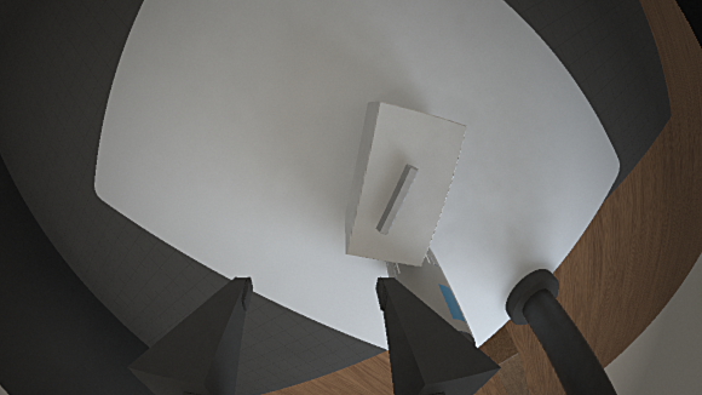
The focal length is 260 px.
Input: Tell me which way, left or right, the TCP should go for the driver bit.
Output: Right for the driver bit.
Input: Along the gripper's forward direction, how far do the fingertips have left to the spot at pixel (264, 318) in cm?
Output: It's 12.5cm.
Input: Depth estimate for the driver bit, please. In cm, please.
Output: The camera is 16.4cm from the driver bit.
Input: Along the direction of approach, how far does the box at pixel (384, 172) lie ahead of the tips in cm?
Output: Something like 6.5cm.
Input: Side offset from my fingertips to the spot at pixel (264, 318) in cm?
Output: Best guess: 6.7cm to the left.
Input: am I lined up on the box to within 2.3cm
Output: nope
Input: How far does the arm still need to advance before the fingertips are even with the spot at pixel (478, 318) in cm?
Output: Around 9.8cm to go.
